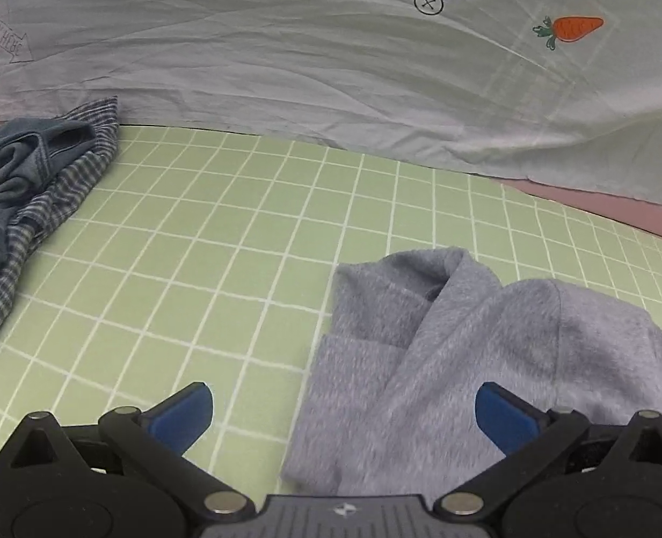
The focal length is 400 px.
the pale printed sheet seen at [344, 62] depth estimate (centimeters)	38.5
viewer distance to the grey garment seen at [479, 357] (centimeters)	21.0
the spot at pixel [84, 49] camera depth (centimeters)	40.4
